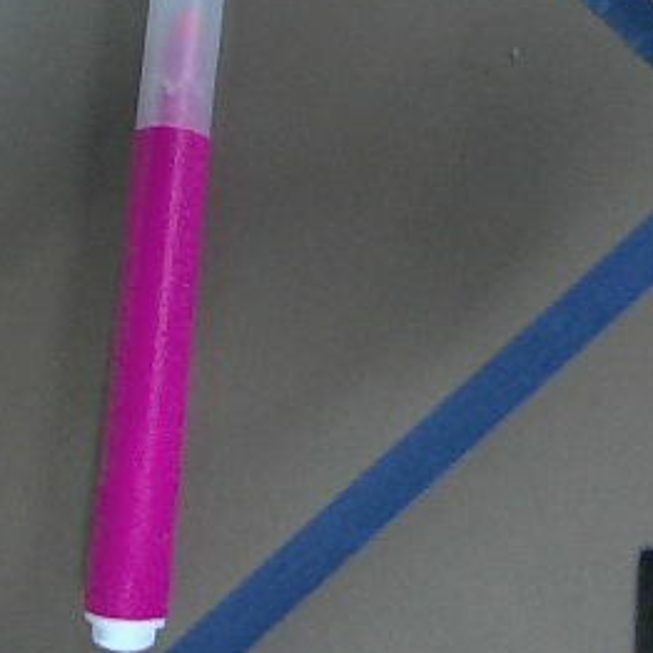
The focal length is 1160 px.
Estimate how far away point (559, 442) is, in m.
0.22
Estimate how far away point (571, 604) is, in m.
0.21
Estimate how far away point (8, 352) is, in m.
0.24
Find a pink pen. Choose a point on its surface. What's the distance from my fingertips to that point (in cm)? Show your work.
Where the fingertips would meet: pixel (279, 584), depth ≈ 16.0 cm
Pink pen: pixel (135, 502), depth ≈ 21.5 cm
Forward = object depth − fingertip depth = 21.5 − 16.0 = 5.5 cm
Right of the fingertips ≈ -2.3 cm
Down from the fingertips ≈ 0.5 cm
Total distance = √(forward² + right² + down²) = √(5.5² + (-2.3)² + 0.5²) = 6.0 cm
